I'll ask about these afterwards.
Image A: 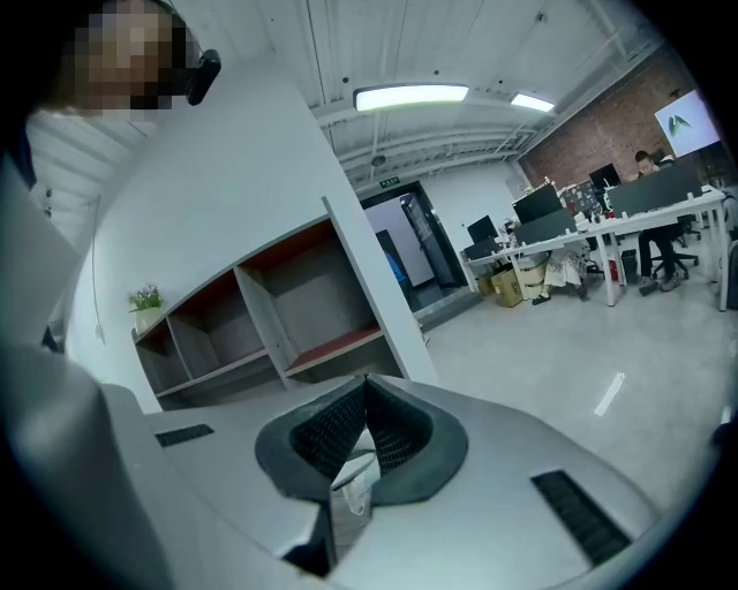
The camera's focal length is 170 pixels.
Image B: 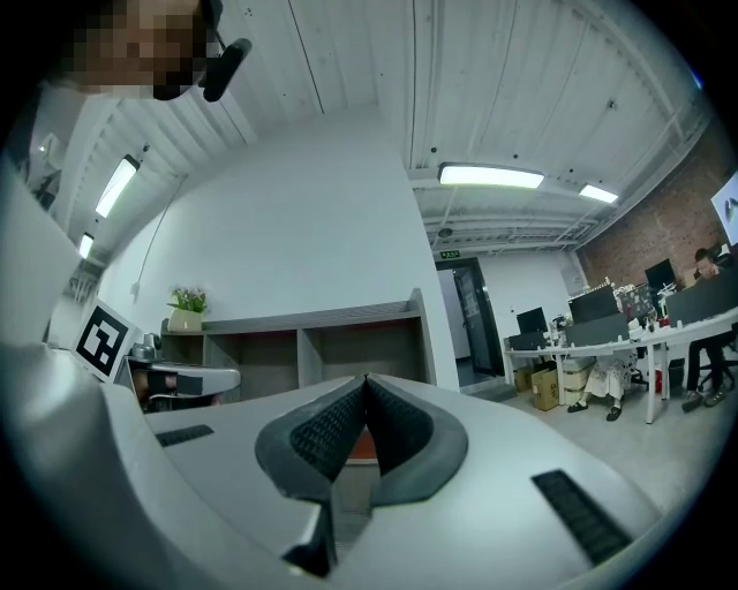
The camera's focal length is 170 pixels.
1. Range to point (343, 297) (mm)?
It's about 492 mm away.
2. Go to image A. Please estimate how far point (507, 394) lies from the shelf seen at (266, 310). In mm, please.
It's about 1600 mm.
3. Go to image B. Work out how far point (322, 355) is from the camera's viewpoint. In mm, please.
Point (322, 355) sits about 436 mm away.
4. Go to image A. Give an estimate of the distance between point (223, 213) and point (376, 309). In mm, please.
Close to 601 mm.
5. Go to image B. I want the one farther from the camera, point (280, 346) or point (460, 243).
Point (460, 243) lies farther out.
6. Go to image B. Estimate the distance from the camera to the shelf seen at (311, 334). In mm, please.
Depth: 385 mm.
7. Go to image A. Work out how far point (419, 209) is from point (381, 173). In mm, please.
About 1147 mm apart.
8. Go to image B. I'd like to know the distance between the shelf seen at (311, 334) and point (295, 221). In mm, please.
The distance is about 446 mm.
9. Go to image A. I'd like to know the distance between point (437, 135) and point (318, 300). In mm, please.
Approximately 3139 mm.
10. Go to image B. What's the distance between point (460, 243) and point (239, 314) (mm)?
It's about 3570 mm.
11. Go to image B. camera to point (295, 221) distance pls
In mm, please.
The camera is 600 mm from point (295, 221).
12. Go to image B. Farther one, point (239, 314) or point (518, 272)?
My answer is point (518, 272).
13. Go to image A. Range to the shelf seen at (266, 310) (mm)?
405 mm, roughly.
